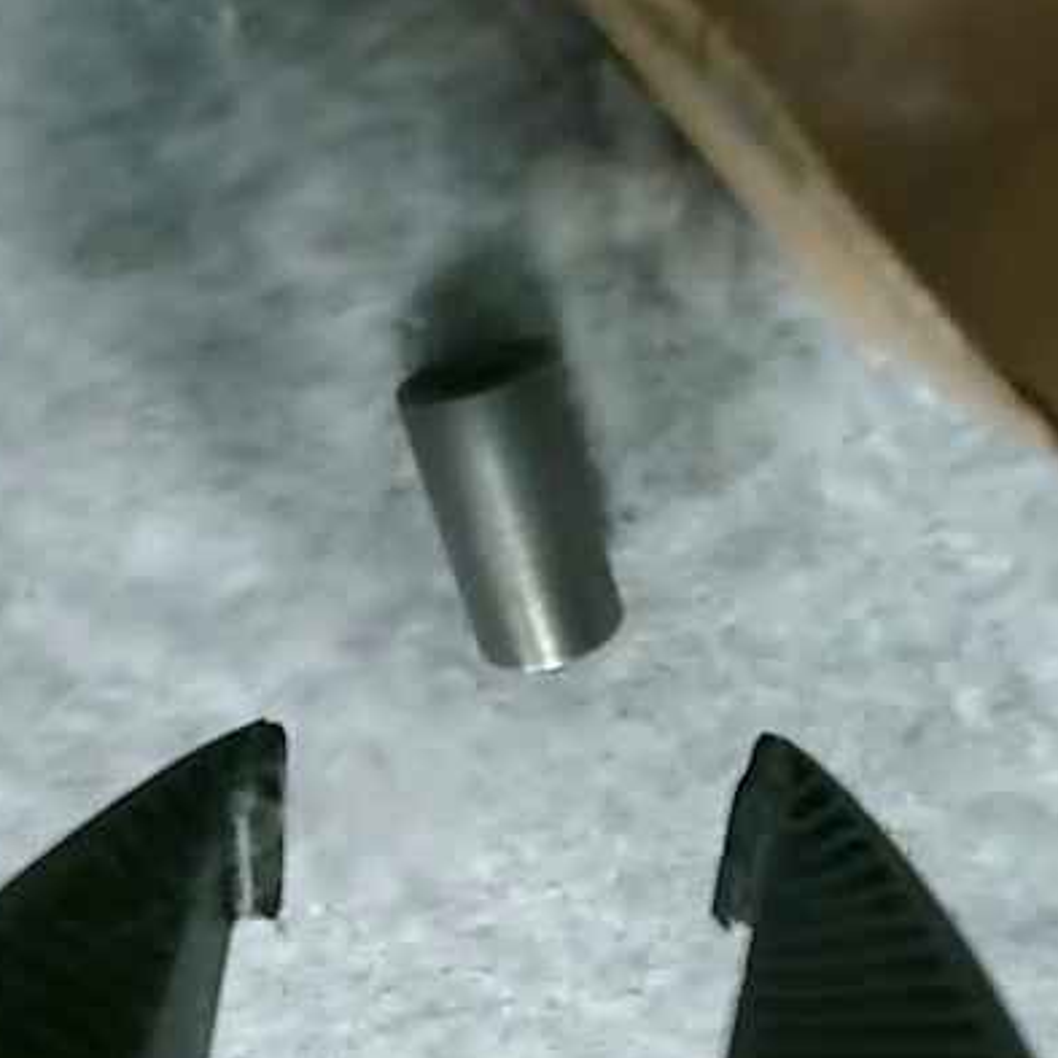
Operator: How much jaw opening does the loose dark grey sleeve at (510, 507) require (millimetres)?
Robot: 19 mm.
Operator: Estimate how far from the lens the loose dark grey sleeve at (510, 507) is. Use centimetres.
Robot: 13.3 cm.
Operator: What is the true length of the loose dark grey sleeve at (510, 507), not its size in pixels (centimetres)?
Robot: 3.8 cm.
